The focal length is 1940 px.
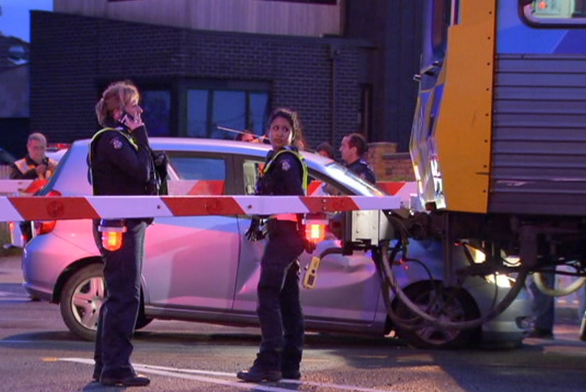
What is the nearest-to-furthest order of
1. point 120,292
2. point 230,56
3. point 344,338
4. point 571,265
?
point 120,292 → point 571,265 → point 344,338 → point 230,56

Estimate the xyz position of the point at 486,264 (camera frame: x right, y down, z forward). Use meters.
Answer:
(1.37, 0.48, 13.66)

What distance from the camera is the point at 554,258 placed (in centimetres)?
1344

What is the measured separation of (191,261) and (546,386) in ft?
13.9

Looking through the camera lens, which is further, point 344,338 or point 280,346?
point 344,338

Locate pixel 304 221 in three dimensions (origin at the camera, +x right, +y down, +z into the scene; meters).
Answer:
(0.07, 0.15, 11.58)

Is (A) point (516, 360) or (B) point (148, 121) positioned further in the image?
(B) point (148, 121)

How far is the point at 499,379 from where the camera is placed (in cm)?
1277

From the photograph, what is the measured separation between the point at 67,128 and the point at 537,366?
69.4 feet

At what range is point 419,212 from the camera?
14.0 metres

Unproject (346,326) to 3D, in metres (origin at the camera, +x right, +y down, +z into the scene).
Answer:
(0.43, 1.05, 15.58)

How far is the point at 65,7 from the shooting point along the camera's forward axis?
34.9 meters

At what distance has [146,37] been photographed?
32508mm

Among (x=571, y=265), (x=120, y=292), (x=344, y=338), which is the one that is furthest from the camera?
(x=344, y=338)

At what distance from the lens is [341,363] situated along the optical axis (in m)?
13.8

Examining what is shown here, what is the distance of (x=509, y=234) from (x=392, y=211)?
1.28 meters

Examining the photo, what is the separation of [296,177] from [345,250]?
2.36m

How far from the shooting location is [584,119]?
39.0 feet

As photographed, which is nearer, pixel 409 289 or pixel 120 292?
pixel 120 292

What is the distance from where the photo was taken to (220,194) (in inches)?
632

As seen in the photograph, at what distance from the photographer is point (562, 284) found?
56.2 feet

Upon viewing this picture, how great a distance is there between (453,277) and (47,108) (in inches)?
865

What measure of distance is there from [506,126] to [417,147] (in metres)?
2.32
